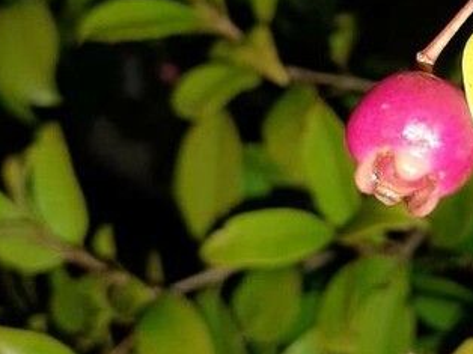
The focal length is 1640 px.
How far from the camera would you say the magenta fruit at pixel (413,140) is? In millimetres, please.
168
